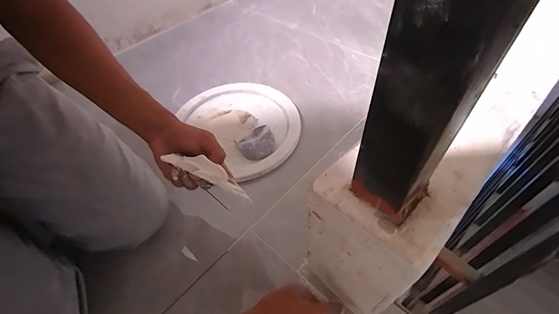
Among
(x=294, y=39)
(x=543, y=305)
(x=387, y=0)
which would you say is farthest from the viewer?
(x=543, y=305)

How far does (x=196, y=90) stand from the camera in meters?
0.77

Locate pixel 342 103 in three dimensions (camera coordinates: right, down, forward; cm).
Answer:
(15.7, -13.5, 71.9)

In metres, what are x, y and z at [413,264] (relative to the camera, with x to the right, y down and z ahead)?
(0.111, 0.089, 0.238)

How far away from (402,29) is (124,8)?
0.95 m

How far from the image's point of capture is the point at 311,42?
90.6 centimetres

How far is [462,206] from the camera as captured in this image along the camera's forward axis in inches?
10.50

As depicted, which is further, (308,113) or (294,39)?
(294,39)

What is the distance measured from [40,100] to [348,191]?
1.422ft

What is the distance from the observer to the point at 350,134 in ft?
2.10

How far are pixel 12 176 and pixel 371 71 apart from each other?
0.79 metres

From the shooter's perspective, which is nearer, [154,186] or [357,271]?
[357,271]

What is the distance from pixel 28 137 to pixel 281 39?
72.9 cm

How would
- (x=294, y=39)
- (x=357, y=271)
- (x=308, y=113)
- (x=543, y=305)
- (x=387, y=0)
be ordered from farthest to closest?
(x=543, y=305) > (x=387, y=0) > (x=294, y=39) > (x=308, y=113) > (x=357, y=271)

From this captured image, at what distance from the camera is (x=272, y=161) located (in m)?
0.60

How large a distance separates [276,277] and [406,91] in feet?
1.28

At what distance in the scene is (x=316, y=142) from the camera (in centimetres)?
63.6

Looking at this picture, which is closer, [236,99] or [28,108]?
[28,108]

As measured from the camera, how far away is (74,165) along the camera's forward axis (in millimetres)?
421

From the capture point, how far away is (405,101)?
17.5 cm

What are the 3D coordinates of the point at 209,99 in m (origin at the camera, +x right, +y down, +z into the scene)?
(-0.177, -0.146, 0.732)

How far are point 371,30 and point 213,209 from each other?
31.45 inches

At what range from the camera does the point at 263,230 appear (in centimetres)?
51.7
